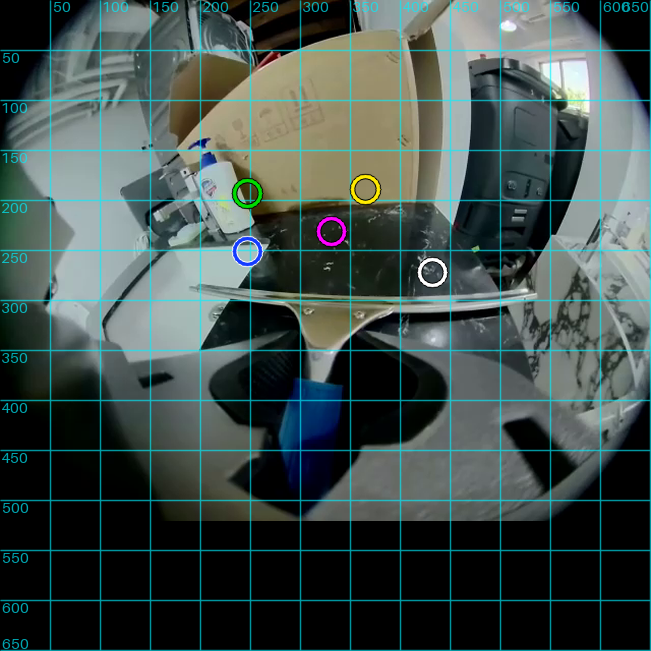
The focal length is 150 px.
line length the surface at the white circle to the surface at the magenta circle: 14.9 cm
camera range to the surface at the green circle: 31.5 cm
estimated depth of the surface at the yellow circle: 27.1 cm
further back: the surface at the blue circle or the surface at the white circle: the surface at the blue circle
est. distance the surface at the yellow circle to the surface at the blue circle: 23.8 cm
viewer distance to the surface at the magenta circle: 23.3 cm
